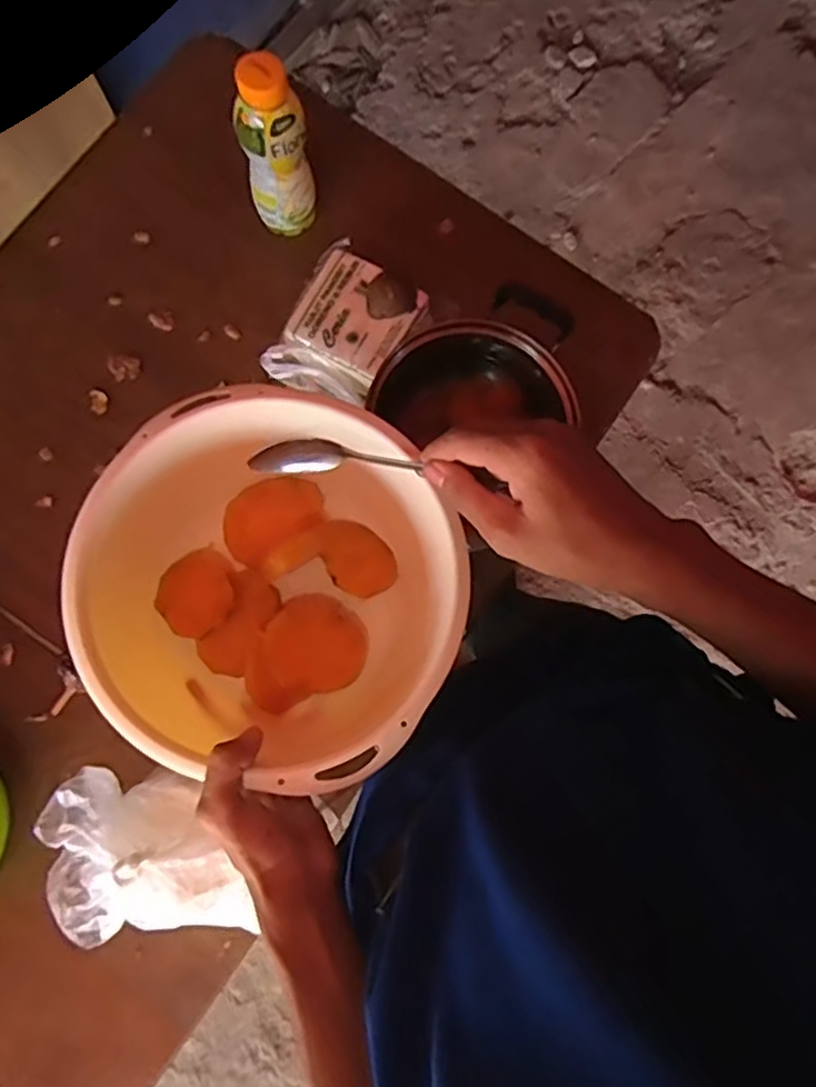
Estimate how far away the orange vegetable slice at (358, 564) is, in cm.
52.6
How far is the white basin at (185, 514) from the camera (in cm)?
48.6
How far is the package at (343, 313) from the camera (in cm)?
68.0
